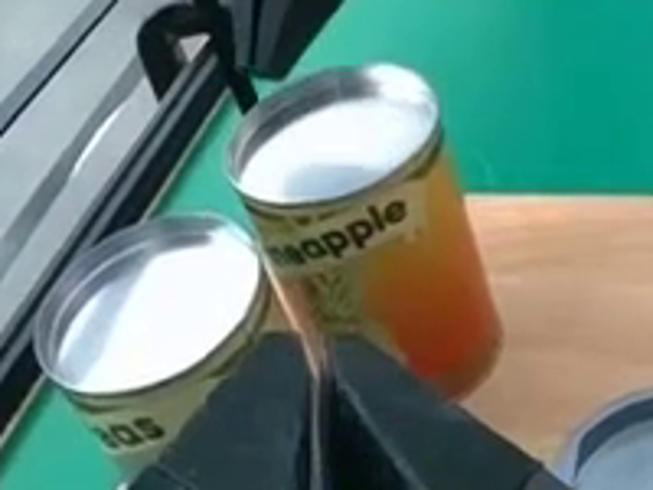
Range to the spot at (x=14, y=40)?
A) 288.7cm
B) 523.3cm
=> A)
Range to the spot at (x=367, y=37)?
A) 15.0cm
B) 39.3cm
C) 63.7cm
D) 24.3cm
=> C)
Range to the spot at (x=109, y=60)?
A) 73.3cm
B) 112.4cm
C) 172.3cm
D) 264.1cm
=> D)
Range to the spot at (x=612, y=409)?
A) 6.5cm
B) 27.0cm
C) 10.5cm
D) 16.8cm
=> B)
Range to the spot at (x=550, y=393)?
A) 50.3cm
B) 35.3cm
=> B)
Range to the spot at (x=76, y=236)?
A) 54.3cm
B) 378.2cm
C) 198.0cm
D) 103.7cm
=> A)
